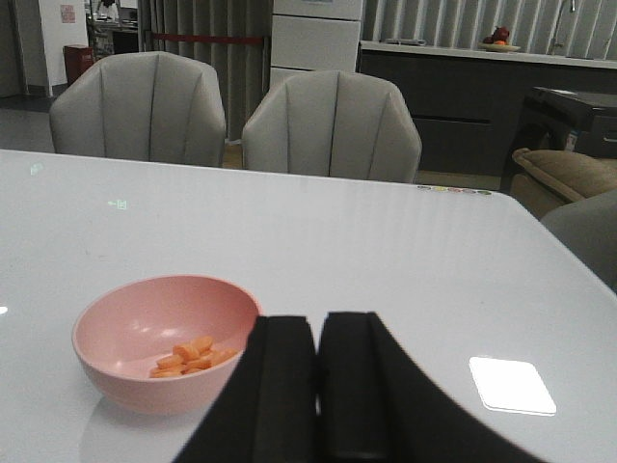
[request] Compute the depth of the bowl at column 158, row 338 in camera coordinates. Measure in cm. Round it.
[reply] 41 cm.
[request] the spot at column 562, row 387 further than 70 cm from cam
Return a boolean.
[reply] False
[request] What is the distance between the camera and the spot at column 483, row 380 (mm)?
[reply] 409 mm.
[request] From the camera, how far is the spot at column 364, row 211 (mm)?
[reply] 765 mm.
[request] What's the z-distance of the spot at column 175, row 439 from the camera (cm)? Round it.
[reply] 33 cm.
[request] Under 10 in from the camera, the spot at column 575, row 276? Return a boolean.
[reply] False
